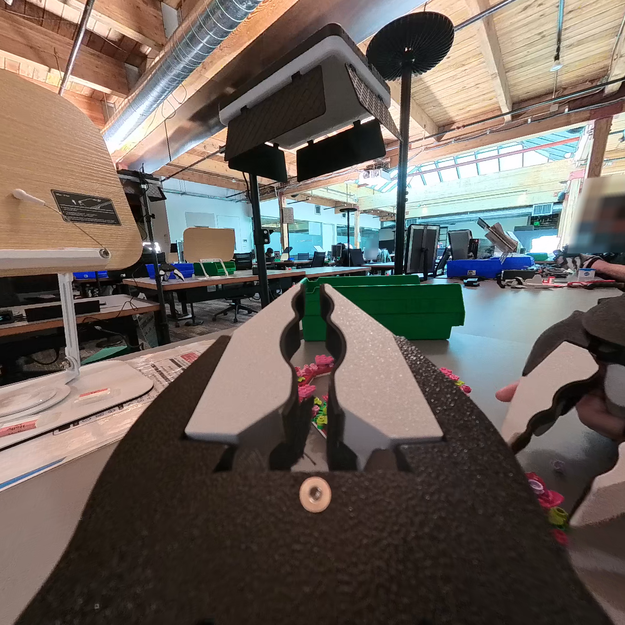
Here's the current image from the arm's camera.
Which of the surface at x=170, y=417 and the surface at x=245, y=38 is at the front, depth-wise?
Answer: surface at x=170, y=417
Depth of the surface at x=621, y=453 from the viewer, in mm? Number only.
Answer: 138
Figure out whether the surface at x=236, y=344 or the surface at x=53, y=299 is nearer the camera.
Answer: surface at x=236, y=344
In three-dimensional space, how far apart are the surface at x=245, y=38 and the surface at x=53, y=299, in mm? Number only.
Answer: 2755
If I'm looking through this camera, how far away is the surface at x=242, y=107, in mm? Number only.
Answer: 463
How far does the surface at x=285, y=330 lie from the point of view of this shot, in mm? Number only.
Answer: 98
